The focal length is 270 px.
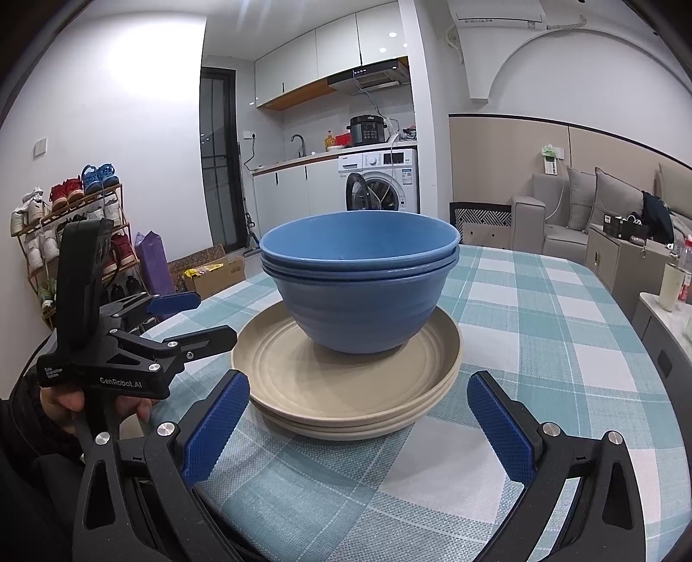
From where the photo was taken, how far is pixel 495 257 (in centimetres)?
53.7

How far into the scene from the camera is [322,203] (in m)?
2.19

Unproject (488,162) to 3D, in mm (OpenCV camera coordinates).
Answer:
(1049, -1111, 1765)

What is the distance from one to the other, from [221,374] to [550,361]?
343 mm

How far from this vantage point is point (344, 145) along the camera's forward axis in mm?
2213

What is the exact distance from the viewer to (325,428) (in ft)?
0.47

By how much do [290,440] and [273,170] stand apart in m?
2.70

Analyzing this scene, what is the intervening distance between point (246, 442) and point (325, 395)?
7.4 cm

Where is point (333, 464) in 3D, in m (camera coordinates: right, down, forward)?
(-0.017, 0.110, 0.152)

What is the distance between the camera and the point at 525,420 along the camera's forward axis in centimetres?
6.7

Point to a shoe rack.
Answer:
(66, 211)

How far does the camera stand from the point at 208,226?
1622mm

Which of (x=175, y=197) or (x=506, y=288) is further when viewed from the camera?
(x=175, y=197)

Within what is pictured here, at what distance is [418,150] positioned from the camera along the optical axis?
61.34 inches

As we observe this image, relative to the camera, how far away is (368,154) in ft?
5.61

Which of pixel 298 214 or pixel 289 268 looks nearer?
pixel 289 268

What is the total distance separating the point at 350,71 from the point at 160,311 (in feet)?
8.05

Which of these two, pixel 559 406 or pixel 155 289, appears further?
pixel 155 289
